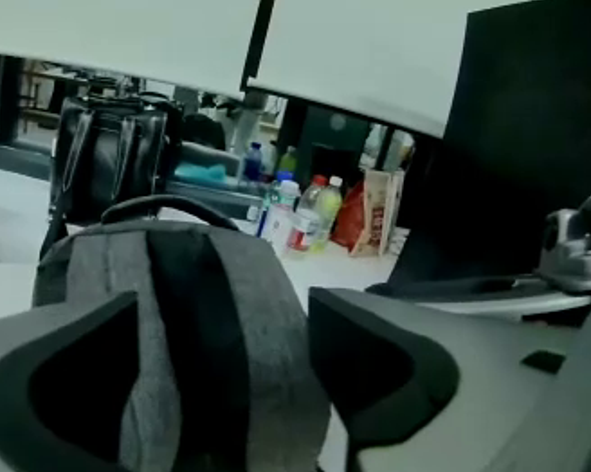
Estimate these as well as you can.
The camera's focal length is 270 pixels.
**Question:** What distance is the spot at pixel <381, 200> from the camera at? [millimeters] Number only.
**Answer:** 789

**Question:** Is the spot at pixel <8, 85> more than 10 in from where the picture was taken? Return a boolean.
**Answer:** True

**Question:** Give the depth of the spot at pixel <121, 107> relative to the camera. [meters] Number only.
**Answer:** 0.438

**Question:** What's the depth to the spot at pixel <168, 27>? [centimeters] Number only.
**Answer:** 43.0

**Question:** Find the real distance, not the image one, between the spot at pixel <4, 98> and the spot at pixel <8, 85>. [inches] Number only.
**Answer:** 1.8

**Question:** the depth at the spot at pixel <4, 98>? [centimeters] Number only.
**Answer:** 47.4

